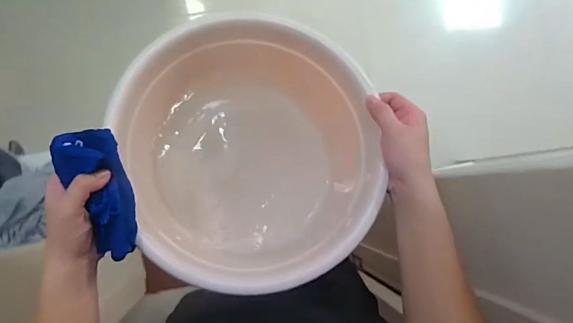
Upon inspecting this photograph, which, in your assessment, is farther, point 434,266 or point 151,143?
point 151,143

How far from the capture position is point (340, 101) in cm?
60.3

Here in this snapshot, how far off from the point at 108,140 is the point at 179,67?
0.216 m

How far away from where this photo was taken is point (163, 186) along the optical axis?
57.3 centimetres

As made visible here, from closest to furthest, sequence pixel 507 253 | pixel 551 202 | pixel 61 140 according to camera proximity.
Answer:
pixel 61 140
pixel 551 202
pixel 507 253

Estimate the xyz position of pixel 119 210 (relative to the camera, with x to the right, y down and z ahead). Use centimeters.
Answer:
(-17.5, 5.1, 40.3)

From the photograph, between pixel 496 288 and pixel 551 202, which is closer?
pixel 551 202

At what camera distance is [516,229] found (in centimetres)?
58.2

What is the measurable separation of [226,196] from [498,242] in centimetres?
40.1

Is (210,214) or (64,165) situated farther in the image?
(210,214)

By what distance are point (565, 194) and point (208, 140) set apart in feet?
1.546

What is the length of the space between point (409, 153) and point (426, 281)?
0.149m

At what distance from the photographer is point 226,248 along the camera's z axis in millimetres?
585

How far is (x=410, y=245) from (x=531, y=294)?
0.206 m

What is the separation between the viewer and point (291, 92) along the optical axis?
61.7 cm

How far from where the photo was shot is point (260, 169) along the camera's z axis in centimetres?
62.1

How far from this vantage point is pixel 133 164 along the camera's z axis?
517 mm

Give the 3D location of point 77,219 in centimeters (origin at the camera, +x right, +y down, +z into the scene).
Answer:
(-20.9, 5.8, 38.1)

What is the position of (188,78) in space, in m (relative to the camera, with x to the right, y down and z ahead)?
(-0.150, -0.126, 0.593)

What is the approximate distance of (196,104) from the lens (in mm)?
601

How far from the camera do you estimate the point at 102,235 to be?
0.411m

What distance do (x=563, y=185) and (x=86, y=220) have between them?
0.555m

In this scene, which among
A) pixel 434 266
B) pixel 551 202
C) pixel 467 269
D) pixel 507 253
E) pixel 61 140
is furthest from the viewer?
pixel 467 269
